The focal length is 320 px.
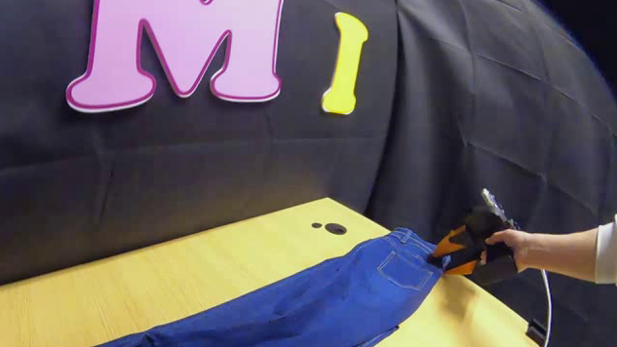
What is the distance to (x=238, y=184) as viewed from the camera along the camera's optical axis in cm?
61.1

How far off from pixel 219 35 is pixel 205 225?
41.7cm

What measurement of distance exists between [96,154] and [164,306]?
0.923ft

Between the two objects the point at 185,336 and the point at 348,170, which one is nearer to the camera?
the point at 185,336

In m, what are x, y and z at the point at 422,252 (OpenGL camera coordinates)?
(0.298, -0.196, -0.729)

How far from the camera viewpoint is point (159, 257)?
0.502 meters

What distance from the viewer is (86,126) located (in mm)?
323

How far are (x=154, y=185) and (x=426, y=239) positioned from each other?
0.904 m

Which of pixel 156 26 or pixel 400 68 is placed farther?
pixel 400 68

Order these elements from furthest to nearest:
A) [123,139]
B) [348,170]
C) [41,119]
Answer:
[348,170] → [123,139] → [41,119]

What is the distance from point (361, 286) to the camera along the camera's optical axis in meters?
0.539

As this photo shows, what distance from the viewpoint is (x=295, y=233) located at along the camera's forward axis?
701 mm

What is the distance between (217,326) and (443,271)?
53.8 cm

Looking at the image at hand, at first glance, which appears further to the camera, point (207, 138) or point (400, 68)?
point (400, 68)

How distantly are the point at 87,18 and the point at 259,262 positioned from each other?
1.763ft

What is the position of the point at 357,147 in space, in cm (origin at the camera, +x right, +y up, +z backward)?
(14.8, 8.9, -92.4)

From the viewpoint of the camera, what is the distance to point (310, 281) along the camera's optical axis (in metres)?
0.525

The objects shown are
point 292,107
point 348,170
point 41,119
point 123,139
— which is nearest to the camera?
point 41,119

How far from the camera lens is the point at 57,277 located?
1.222 ft

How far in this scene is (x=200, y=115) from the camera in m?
0.464

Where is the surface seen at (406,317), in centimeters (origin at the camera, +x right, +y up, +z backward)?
(19.6, -26.0, -48.4)

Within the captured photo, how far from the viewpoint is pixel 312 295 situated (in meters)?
0.487

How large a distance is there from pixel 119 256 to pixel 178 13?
0.489 meters
